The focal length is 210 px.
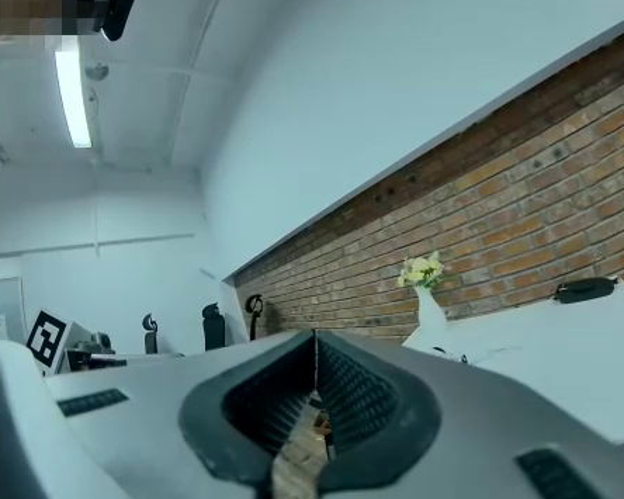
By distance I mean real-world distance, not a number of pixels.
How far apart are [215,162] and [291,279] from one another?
1654 mm

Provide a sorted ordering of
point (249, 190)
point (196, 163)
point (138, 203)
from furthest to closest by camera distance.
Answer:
point (196, 163) > point (138, 203) > point (249, 190)

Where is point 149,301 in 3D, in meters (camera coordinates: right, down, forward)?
(-1.798, 0.623, 2.067)

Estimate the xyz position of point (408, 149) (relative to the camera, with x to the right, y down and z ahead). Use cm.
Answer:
(34.2, -34.7, 65.5)

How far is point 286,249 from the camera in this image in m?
1.578

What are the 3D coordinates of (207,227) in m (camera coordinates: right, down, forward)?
(-1.387, -0.272, 2.660)

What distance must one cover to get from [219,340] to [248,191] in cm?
156.5

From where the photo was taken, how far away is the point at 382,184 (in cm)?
90.4

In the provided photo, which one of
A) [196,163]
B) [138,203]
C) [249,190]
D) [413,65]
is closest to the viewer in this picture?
[413,65]

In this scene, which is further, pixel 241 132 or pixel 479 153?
pixel 241 132

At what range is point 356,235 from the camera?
3.518 feet

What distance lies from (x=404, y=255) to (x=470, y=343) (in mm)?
447

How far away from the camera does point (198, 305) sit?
7.738 feet

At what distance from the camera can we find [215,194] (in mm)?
2281

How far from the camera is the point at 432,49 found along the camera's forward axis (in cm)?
47.9

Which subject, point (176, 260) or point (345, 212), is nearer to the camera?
point (345, 212)

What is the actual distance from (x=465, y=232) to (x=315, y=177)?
2.392 ft

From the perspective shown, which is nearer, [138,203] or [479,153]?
[479,153]

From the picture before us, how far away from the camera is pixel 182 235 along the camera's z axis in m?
2.453

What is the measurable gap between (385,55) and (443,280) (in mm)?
941

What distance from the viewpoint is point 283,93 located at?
3.668 feet

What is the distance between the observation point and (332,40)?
0.764 metres

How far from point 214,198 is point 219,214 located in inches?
10.74
